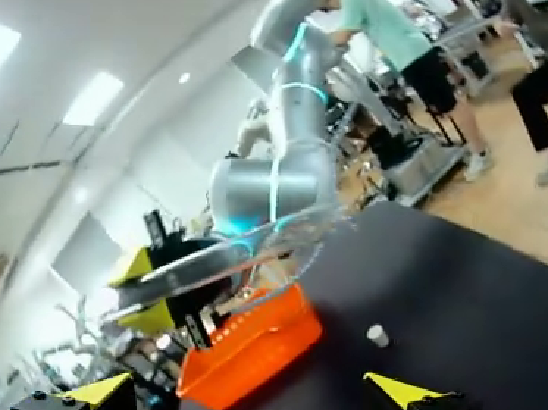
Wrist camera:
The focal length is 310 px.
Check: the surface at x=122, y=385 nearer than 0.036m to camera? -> nope
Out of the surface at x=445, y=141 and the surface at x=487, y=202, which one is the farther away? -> surface at x=445, y=141
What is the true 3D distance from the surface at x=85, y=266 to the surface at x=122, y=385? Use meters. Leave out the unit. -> 6.35
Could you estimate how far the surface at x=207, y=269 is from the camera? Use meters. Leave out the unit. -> 0.19
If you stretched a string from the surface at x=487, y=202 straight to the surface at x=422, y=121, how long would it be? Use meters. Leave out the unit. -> 2.11
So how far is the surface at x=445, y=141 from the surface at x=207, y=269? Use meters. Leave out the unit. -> 2.64
